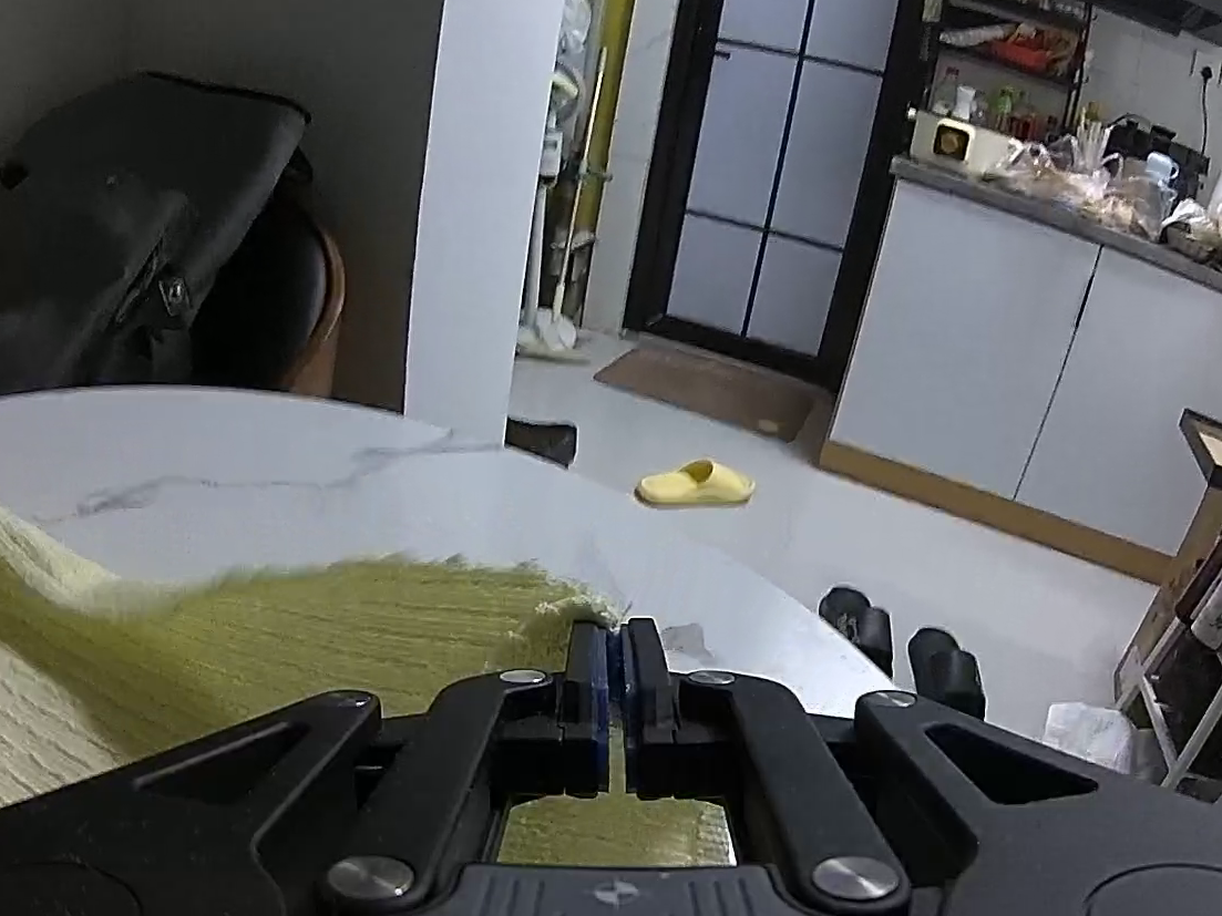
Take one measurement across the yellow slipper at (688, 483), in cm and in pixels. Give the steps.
Actual size ≈ 26.0 cm
Endpoints: (636, 484), (753, 482)
Size in the image = sqrt((753 - 636)^2 + (484 - 482)^2) = 117 px
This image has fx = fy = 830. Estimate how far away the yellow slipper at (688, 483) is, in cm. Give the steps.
Distance = focal length * actual size / size in the image = 830 * 26.0 / 117 = 184.4 cm
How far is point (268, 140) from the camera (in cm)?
63.2
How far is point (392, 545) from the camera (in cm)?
30.4
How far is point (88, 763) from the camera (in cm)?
15.7
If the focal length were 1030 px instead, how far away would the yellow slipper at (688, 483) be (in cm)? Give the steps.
Distance = focal length * actual size / size in the image = 1030 * 26.0 / 117 = 228.9 cm
